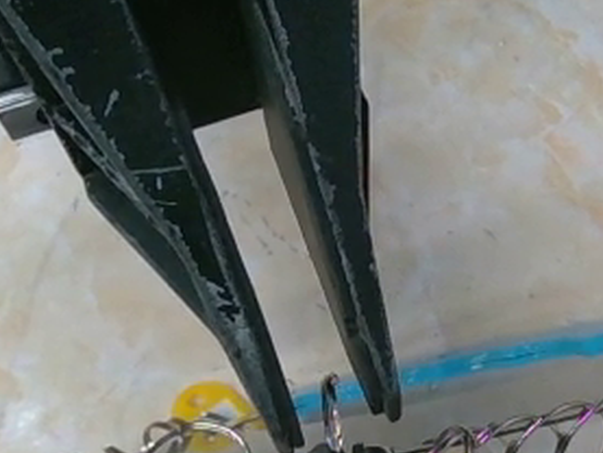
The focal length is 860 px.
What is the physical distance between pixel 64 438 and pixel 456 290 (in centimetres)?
14.1

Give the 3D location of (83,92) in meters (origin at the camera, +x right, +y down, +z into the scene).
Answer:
(-0.032, -0.019, 0.134)

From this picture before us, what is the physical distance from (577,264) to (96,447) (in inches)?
6.77

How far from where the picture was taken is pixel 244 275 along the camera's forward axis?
145 mm

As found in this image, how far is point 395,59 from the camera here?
0.34 meters

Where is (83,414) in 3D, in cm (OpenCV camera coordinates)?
(-7.4, 6.4, 29.0)

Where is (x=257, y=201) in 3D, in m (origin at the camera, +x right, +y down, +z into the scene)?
(-0.015, -0.008, 0.320)

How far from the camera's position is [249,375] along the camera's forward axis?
14.7cm

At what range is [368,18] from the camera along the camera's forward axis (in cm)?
35.4

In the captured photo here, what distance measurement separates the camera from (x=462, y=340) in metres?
0.28

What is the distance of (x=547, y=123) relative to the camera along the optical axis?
1.024 feet

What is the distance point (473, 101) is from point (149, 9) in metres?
0.18

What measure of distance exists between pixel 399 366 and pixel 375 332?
0.13 m

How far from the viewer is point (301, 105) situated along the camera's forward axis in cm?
14.0

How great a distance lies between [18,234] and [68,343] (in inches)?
2.10

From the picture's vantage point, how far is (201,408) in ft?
0.92

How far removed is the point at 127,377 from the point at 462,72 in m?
0.17

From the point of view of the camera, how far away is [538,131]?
311 millimetres
